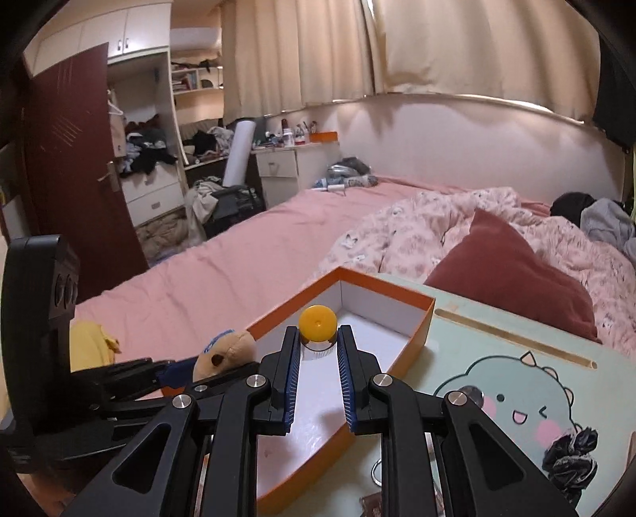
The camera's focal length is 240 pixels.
Which direction of camera yaw, right or left, would bring the maroon pillow @ (493, 268) closer to the middle of the image?
right
If this photo were mirrored left to right, would the part of the maroon pillow @ (493, 268) end up on the right half?
no
